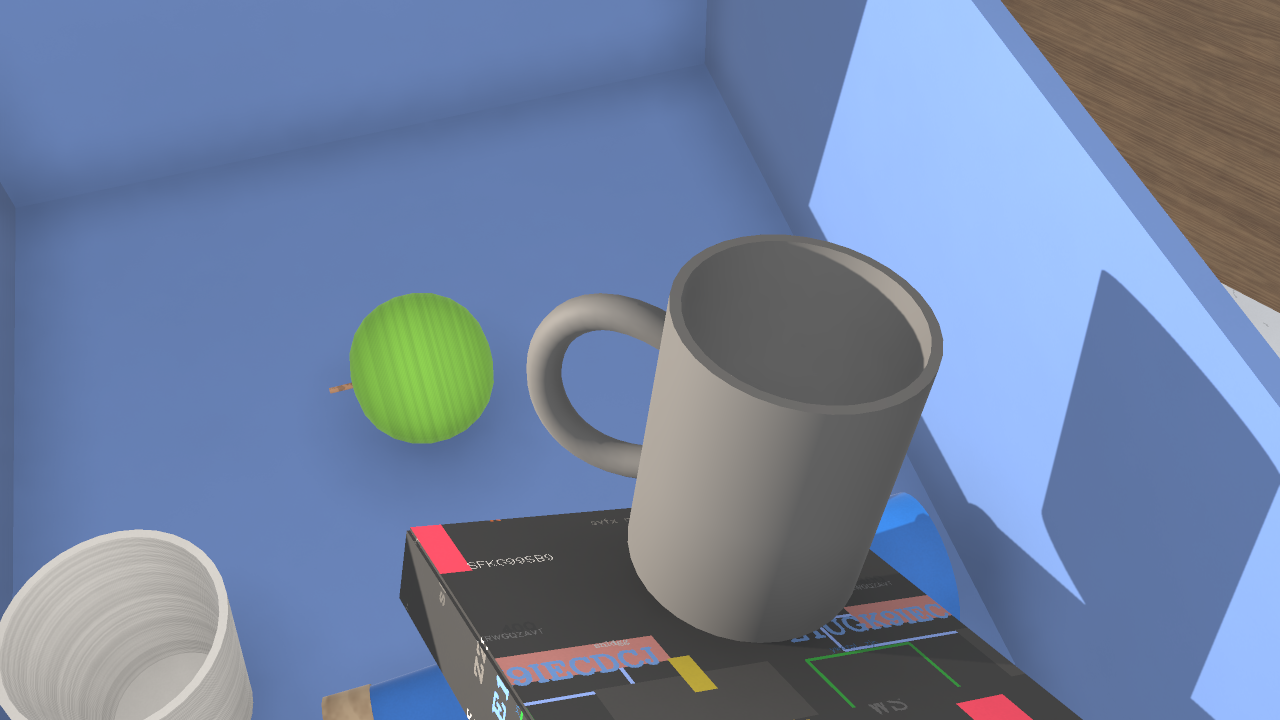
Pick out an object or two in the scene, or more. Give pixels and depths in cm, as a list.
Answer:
- mug (741, 458): 29.5 cm

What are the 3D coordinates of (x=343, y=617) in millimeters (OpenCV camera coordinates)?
(-121, 105, 500)

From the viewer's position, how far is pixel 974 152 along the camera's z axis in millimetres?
414

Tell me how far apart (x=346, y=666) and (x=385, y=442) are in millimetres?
106

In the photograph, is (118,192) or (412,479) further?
(118,192)

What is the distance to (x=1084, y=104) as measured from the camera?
1830mm

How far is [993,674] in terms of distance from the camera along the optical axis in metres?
0.344

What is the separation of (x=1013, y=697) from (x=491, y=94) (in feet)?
1.503

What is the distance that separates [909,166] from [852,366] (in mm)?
149

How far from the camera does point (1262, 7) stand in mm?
1963

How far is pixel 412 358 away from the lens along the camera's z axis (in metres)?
0.503

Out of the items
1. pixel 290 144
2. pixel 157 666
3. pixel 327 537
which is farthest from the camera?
pixel 290 144

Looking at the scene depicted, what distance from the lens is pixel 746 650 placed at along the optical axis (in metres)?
0.335

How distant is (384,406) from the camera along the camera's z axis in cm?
50.9

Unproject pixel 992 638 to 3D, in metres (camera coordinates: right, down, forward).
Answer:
(0.142, 0.112, 0.491)

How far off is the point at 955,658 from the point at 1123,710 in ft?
0.321

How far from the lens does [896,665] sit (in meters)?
0.340

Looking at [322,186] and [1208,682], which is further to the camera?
[322,186]
